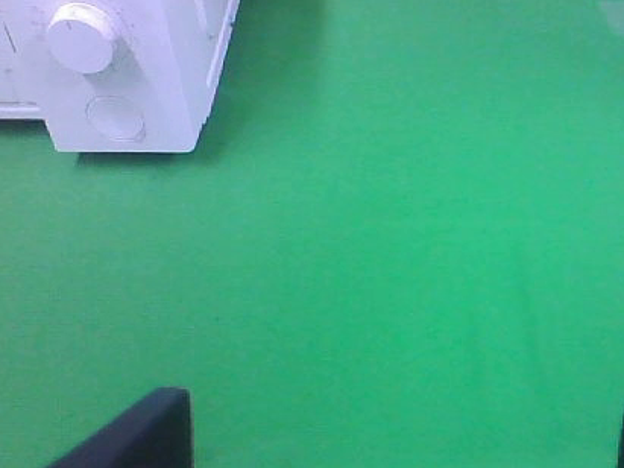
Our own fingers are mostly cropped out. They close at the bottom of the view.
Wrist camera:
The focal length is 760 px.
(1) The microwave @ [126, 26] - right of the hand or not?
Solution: no
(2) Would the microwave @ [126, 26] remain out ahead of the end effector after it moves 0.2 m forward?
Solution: yes
